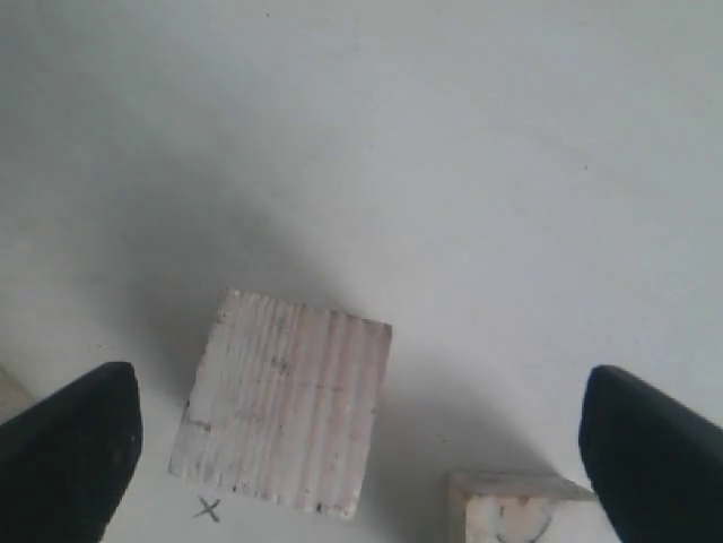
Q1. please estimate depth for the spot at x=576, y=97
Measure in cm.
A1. Roughly 21.7 cm.

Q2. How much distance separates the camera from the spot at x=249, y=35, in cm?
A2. Roughly 22.6 cm.

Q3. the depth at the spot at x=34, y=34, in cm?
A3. Roughly 22.9 cm.

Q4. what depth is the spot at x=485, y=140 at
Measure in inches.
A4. Roughly 8.4 in.

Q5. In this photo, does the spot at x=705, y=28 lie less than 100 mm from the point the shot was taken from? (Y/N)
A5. N.

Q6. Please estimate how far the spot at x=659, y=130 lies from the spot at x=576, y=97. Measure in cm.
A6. Roughly 3.3 cm.

